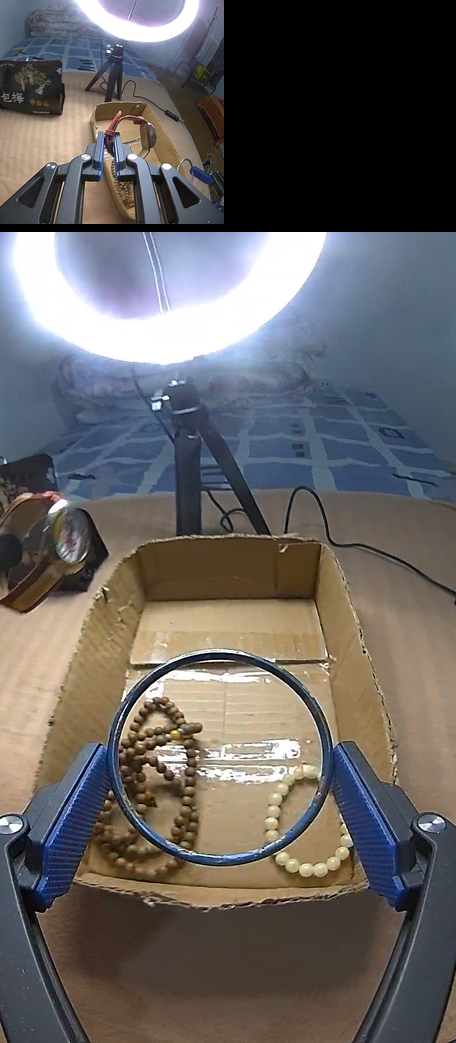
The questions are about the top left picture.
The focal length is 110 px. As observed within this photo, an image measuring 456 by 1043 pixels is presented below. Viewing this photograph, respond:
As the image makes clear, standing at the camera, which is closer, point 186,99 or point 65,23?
point 65,23

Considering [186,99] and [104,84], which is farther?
[186,99]

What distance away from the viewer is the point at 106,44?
0.795 m

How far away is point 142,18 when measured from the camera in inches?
6.19

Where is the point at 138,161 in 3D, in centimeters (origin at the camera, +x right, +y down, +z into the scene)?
(2.0, 3.7, 7.6)

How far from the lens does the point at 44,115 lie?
0.851 ft

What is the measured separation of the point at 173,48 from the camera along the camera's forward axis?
1509 millimetres

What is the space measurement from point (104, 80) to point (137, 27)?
0.270 metres

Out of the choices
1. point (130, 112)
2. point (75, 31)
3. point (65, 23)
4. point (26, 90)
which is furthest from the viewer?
point (75, 31)

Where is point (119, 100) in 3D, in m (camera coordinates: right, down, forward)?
(0.025, -0.038, 0.384)

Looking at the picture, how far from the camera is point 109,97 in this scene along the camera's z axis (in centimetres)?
28.9

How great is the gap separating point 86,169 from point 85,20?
990 millimetres

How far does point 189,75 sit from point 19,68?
6.316 feet

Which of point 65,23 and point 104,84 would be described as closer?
point 104,84

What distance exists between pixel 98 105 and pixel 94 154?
0.179m

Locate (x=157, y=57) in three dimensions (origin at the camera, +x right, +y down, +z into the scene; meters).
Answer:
(0.799, -0.926, 1.639)

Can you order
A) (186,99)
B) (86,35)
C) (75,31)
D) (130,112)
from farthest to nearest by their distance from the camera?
(186,99) > (86,35) > (75,31) > (130,112)

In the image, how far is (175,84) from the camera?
1540 mm

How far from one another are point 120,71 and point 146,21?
14.7 cm

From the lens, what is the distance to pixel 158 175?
66 millimetres

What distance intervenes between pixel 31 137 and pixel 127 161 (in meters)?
0.244

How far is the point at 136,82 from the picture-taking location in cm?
49.9

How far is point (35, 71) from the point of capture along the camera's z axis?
18.2 centimetres
